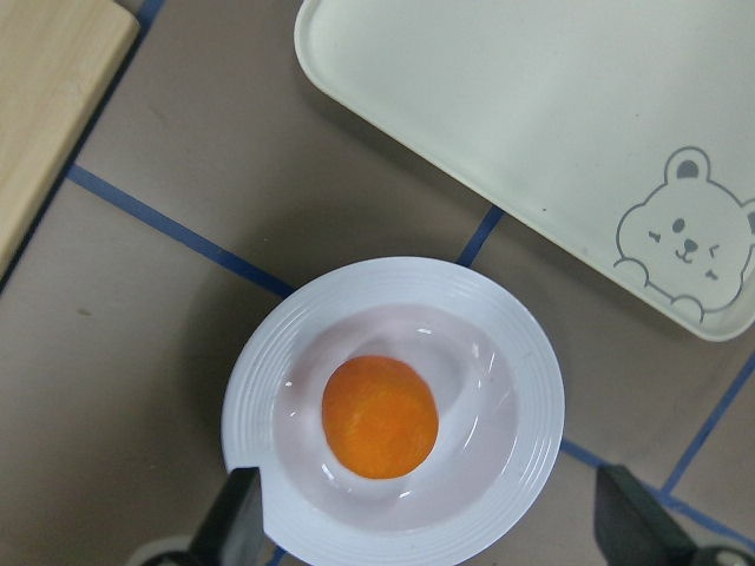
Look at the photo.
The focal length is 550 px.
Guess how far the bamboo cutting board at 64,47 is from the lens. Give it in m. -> Its depth is about 0.306 m.
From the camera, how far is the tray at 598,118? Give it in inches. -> Depth: 14.5 in.
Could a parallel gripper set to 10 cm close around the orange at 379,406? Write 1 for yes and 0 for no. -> 1
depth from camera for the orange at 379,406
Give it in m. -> Approximately 0.309 m.
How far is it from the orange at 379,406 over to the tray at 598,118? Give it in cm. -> Best guess: 24.0 cm.
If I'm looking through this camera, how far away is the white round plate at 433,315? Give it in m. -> I'd estimate 0.352 m.
